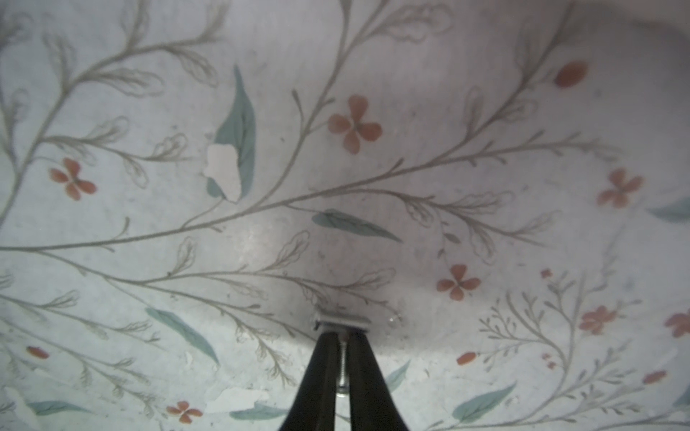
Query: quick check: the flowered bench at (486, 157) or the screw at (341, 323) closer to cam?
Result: flowered bench
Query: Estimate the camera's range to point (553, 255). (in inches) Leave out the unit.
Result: 3.3
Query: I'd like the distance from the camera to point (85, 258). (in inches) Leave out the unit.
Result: 3.3
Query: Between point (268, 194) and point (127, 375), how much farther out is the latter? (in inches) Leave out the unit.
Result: 1.1
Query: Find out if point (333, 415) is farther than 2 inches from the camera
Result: yes
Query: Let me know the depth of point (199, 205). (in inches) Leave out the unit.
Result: 3.1
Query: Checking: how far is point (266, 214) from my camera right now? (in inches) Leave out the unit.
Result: 3.1
